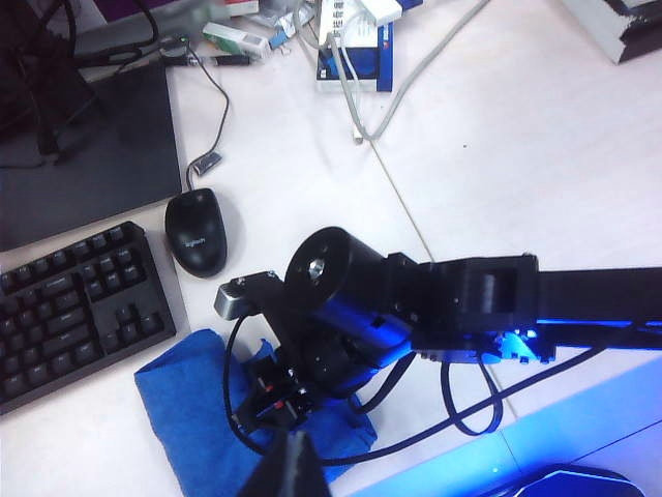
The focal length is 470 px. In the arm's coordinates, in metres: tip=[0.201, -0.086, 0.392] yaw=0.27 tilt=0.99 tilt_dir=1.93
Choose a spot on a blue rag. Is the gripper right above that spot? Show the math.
Blue rag: at (180, 388)
Spot straight below the gripper: (376, 483)
Error right in the image ≈ -0.181 m
Error up in the image ≈ 0.075 m
Image right, in the arm's axes = (cos(yaw), sin(yaw)) = (cos(0.27), sin(0.27)) = (0.964, 0.267)
Image up, in the arm's axes = (-sin(yaw), cos(yaw)) = (-0.267, 0.964)
Move = error right · image right + error up · image up = -0.181 · (0.964, 0.267) + 0.075 · (-0.267, 0.964) = (-0.195, 0.024) m
Target = tip + move = (0.201, -0.086) + (-0.195, 0.024) = (0.006, -0.062) m
Distance to move = √((-0.195)² + 0.024²) = 0.196 m
Lined up (within 0.02 m)? 0.196 ≥ 0.02, so no
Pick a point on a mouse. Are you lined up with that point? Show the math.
Mouse: at (193, 220)
Spot straight below the gripper: (376, 483)
Error right in the image ≈ -0.192 m
Error up in the image ≈ 0.251 m
Image right, in the arm's axes = (cos(yaw), sin(yaw)) = (cos(0.27), sin(0.27)) = (0.964, 0.267)
Image up, in the arm's axes = (-sin(yaw), cos(yaw)) = (-0.267, 0.964)
Move = error right · image right + error up · image up = -0.192 · (0.964, 0.267) + 0.251 · (-0.267, 0.964) = (-0.252, 0.191) m
Target = tip + move = (0.201, -0.086) + (-0.252, 0.191) = (-0.051, 0.105) m
Distance to move = √((-0.252)² + 0.191²) = 0.316 m
Lined up (within 0.02 m)? 0.316 ≥ 0.02, so no
